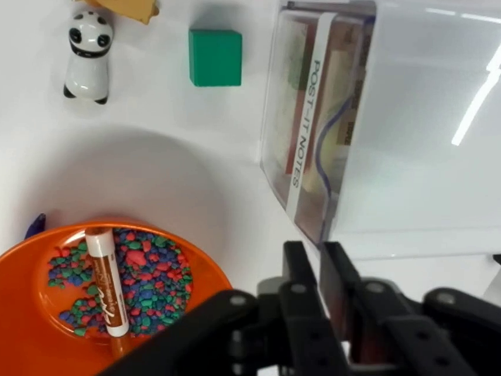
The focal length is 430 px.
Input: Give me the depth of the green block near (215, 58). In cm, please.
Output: 26.1 cm.
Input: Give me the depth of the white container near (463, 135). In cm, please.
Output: 19.3 cm.
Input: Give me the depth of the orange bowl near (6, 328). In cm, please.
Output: 30.7 cm.
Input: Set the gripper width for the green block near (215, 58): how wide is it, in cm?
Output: 3.3 cm.
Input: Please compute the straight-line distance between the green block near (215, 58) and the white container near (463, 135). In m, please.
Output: 0.146 m.
